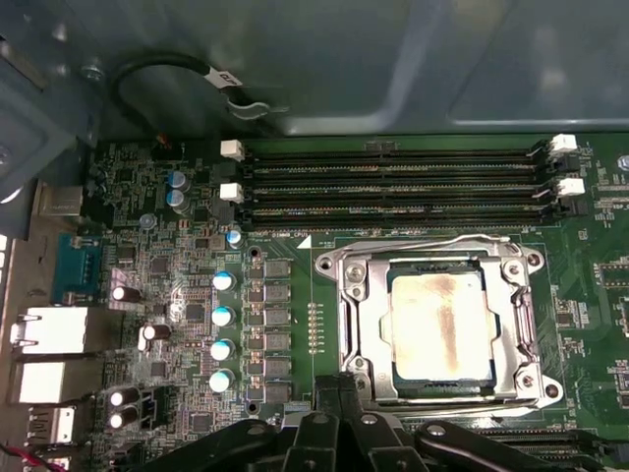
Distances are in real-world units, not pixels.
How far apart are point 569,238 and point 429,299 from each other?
7.5 cm

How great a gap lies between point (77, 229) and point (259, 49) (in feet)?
0.377

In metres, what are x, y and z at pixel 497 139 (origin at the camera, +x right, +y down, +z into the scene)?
(0.089, -0.048, 0.186)

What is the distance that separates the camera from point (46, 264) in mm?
157

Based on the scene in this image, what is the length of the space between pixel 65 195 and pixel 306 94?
10.7 cm

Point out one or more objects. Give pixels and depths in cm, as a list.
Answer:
- silvery cpu cover (519,324): 16.4 cm

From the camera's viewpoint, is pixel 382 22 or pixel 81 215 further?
pixel 81 215

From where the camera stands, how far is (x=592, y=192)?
18.3 cm

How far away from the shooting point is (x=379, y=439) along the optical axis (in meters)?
0.099

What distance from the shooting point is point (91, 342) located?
0.148 meters

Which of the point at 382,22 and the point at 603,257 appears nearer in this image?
the point at 382,22

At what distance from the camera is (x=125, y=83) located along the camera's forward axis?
0.144 meters

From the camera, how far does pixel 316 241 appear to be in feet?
0.582

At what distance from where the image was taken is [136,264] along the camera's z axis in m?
0.176

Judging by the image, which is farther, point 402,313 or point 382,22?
point 402,313

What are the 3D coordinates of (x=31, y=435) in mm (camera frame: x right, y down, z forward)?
(-106, 74, 146)

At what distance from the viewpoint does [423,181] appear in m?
0.181

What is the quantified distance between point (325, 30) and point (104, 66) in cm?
7.8
